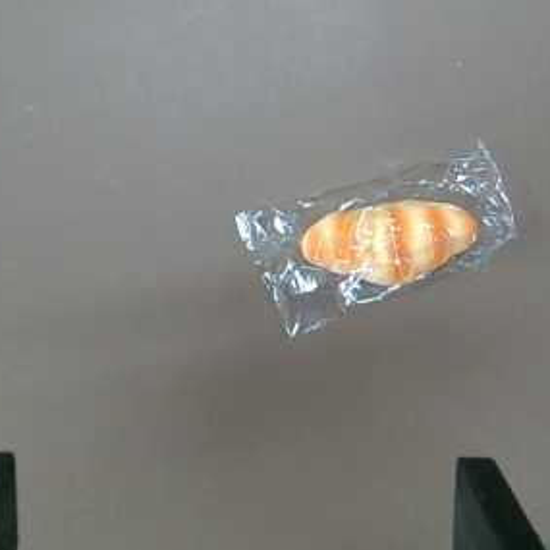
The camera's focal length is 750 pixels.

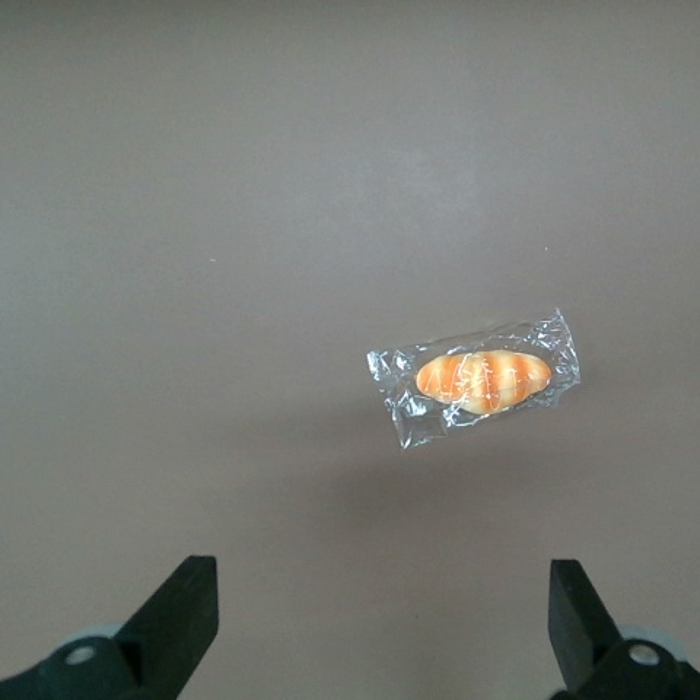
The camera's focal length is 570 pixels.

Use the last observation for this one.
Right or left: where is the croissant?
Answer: Right
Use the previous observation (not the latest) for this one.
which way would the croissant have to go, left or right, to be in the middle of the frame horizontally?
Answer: Left
